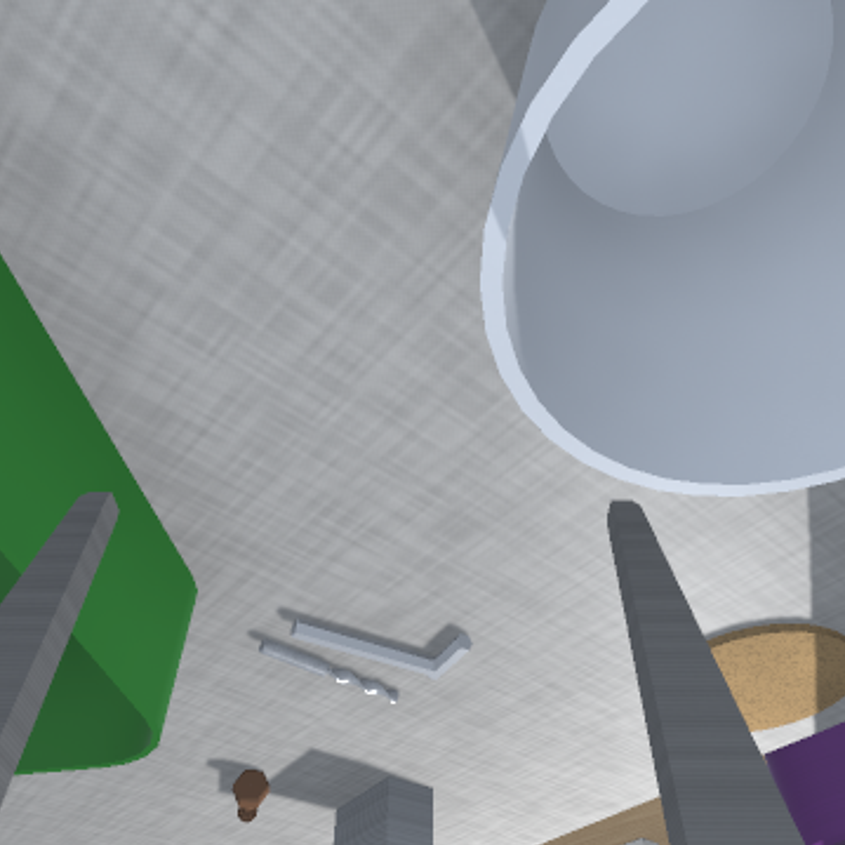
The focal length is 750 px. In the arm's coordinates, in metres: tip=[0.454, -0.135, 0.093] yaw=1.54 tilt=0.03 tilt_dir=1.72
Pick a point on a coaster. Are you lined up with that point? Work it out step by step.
Coaster: pixel (787, 671)
Where the gripper would land: (385, 212)
Offset right in the picture ~ 0.163 m
Offset up in the picture ~ -0.203 m
Picture right, in the arm's axes = (cos(yaw), sin(yaw)) = (cos(1.54), sin(1.54)) = (0.031, 1.000)
Picture up, in the arm's axes = (-sin(yaw), cos(yaw)) = (-1.000, 0.031)
Move = offset right * picture right + offset up * picture up = 0.163 * (0.031, 1.000) + (-0.203) * (-1.000, 0.031) = (0.208, 0.157) m
Goal = tip + move = (0.454, -0.135) + (0.208, 0.157) = (0.662, 0.022) m
Distance to move = sqrt(0.208**2 + 0.157**2) = 0.261 m
Lined up (within 0.02 m)? 0.261 >= 0.02, so no
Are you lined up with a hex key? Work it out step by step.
Hex key: pixel (382, 648)
Where the gripper would land: (385, 212)
Offset right in the picture ~ -0.006 m
Offset up in the picture ~ -0.180 m
Picture right, in the arm's axes = (cos(yaw), sin(yaw)) = (cos(1.54), sin(1.54)) = (0.031, 1.000)
Picture up, in the arm's axes = (-sin(yaw), cos(yaw)) = (-1.000, 0.031)
Move = offset right * picture right + offset up * picture up = -0.006 * (0.031, 1.000) + (-0.180) * (-1.000, 0.031) = (0.180, -0.012) m
Goal = tip + move = (0.454, -0.135) + (0.180, -0.012) = (0.634, -0.147) m
Distance to move = sqrt(0.180**2 + (-0.012)**2) = 0.180 m
Lined up (within 0.02 m)? 0.180 >= 0.02, so no
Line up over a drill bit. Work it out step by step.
Drill bit: pixel (323, 669)
Where the gripper would land: (385, 212)
Offset right in the picture ~ -0.031 m
Offset up in the picture ~ -0.195 m
Picture right, in the arm's axes = (cos(yaw), sin(yaw)) = (cos(1.54), sin(1.54)) = (0.031, 1.000)
Picture up, in the arm's axes = (-sin(yaw), cos(yaw)) = (-1.000, 0.031)
Move = offset right * picture right + offset up * picture up = -0.031 * (0.031, 1.000) + (-0.195) * (-1.000, 0.031) = (0.194, -0.037) m
Goal = tip + move = (0.454, -0.135) + (0.194, -0.037) = (0.648, -0.172) m
Distance to move = sqrt(0.194**2 + (-0.037)**2) = 0.197 m
Lined up already (within 0.02 m)? 0.197 >= 0.02, so no
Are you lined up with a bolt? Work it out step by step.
Bolt: pixel (250, 792)
Where the gripper would land: (385, 212)
Offset right in the picture ~ -0.075 m
Offset up in the picture ~ -0.297 m
Picture right, in the arm's axes = (cos(yaw), sin(yaw)) = (cos(1.54), sin(1.54)) = (0.031, 1.000)
Picture up, in the arm's axes = (-sin(yaw), cos(yaw)) = (-1.000, 0.031)
Move = offset right * picture right + offset up * picture up = -0.075 * (0.031, 1.000) + (-0.297) * (-1.000, 0.031) = (0.295, -0.084) m
Goal = tip + move = (0.454, -0.135) + (0.295, -0.084) = (0.749, -0.219) m
Distance to move = sqrt(0.295**2 + (-0.084)**2) = 0.307 m
Lined up (within 0.02 m)? 0.307 >= 0.02, so no
